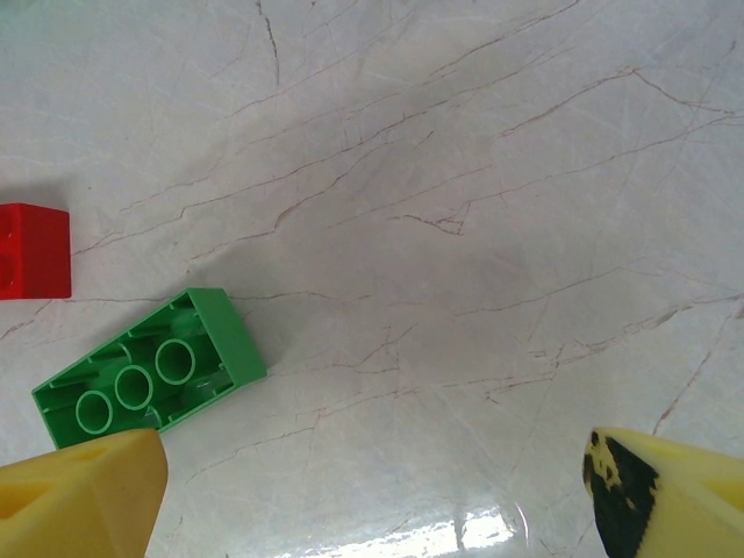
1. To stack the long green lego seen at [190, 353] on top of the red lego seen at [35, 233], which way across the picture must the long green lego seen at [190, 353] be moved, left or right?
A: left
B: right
A
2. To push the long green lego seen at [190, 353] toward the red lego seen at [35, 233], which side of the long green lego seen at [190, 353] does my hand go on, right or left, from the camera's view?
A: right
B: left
A
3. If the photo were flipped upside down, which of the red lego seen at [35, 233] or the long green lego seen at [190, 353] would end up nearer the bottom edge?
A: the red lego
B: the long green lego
A
